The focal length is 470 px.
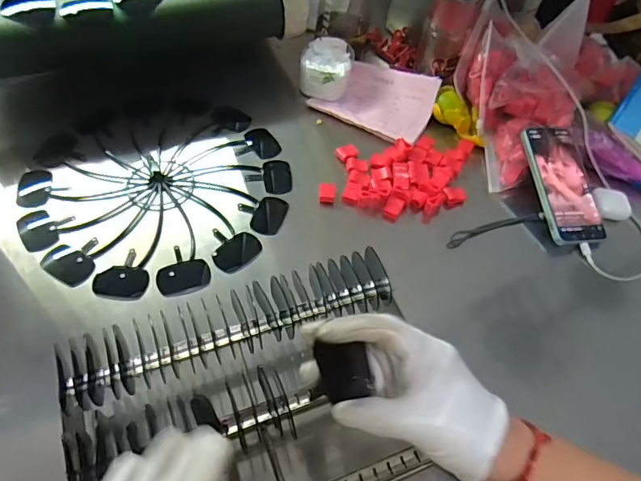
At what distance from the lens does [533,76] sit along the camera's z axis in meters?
0.67

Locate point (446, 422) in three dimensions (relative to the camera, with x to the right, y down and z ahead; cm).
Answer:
(7.8, 11.3, 29.3)

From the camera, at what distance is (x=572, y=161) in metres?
0.62

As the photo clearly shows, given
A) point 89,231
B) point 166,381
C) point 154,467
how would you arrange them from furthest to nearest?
point 89,231, point 166,381, point 154,467

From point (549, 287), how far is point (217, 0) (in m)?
0.95

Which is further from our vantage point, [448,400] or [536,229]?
[536,229]

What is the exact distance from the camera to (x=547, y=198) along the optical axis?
58.5 cm

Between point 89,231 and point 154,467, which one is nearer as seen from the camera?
point 154,467

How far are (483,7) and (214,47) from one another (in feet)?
1.22

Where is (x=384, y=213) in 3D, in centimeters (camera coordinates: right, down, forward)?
(8.0, -3.4, 59.2)

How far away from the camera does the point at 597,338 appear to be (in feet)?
3.70

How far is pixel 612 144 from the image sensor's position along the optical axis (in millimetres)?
650

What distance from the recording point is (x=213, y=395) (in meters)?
0.51

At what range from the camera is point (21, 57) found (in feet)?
1.85

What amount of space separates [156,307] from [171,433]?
21.4 cm

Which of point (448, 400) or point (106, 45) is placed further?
point (106, 45)

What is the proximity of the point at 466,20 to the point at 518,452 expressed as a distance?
0.56 meters

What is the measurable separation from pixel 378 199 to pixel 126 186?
1.056 ft

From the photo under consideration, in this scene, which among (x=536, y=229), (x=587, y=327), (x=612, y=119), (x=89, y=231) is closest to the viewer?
(x=89, y=231)

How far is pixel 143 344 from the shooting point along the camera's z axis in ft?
1.61

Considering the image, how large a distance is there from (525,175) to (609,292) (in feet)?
2.12

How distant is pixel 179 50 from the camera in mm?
640

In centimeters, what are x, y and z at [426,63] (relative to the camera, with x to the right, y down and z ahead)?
(15.4, -25.9, 69.0)
